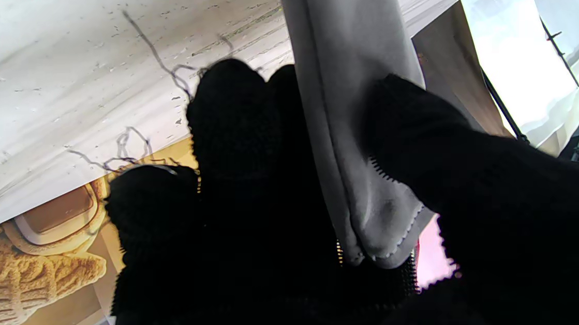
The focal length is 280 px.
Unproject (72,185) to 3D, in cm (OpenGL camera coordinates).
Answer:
(-33.5, -3.6, -44.6)

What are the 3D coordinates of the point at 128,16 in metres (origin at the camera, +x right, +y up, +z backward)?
(-0.109, 0.099, -0.192)

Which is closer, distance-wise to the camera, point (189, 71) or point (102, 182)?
point (189, 71)

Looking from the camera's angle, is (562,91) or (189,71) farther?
(562,91)

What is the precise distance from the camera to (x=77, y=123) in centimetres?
28.6

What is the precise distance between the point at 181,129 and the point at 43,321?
1.067 feet

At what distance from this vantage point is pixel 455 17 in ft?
3.210

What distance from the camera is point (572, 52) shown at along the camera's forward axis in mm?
2760

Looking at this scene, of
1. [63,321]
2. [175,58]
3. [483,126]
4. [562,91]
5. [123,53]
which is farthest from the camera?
[562,91]

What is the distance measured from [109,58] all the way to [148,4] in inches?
2.35

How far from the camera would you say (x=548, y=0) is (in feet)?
9.467

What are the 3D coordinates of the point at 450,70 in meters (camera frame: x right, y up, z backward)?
(0.549, 0.314, -0.935)

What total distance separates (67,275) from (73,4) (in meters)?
0.416

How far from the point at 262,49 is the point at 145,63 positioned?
153mm

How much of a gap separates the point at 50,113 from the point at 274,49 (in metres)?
0.255

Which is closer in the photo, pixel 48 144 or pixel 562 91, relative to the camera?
pixel 48 144

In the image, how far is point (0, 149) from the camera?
25.5 centimetres

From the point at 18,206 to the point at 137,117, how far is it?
0.232 metres

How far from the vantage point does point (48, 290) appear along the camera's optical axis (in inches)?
16.13

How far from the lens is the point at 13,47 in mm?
167

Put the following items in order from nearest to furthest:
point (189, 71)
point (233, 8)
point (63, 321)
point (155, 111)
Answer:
point (233, 8), point (189, 71), point (155, 111), point (63, 321)

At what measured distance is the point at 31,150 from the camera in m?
0.287

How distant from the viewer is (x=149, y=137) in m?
0.437
